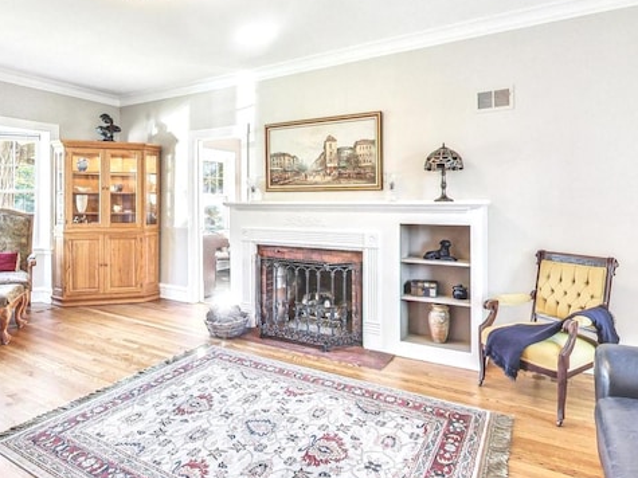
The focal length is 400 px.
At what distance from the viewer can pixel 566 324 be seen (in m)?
2.54

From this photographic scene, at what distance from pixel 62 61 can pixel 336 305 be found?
3913 mm

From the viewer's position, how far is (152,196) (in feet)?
17.6

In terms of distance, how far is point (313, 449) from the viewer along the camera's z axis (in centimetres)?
218

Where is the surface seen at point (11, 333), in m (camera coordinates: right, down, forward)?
(-3.03, 0.92, 3.98)

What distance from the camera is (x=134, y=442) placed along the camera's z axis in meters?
2.23

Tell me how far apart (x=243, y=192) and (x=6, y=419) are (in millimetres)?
2869

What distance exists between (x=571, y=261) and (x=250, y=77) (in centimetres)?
365

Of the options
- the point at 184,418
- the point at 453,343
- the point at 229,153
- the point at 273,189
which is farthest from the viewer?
the point at 229,153

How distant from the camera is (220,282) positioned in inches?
244

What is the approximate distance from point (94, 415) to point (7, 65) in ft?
13.6

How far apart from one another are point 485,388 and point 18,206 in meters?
5.75

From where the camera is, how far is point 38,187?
17.2 feet

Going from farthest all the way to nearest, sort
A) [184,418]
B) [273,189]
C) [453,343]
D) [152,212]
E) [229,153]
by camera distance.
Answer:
[229,153], [152,212], [273,189], [453,343], [184,418]

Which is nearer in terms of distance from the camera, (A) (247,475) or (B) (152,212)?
(A) (247,475)

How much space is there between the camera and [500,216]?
131 inches

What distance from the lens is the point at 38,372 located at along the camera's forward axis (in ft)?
10.2

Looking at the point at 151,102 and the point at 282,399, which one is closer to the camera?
the point at 282,399

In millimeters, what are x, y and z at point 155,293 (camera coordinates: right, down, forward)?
(-2208, 717, 5435)

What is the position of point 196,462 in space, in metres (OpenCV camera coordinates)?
(-0.61, 1.11, 2.07)

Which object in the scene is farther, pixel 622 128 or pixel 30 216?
pixel 30 216

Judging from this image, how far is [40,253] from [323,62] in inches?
174

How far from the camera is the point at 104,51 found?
12.9 ft
